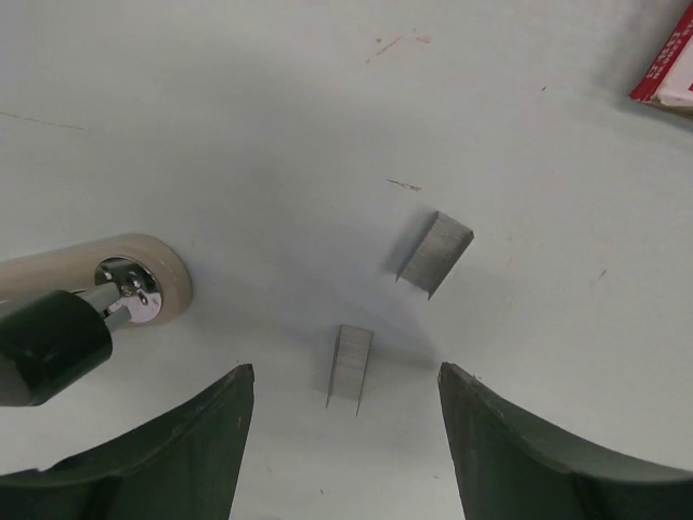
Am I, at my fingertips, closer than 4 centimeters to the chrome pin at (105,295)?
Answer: No.
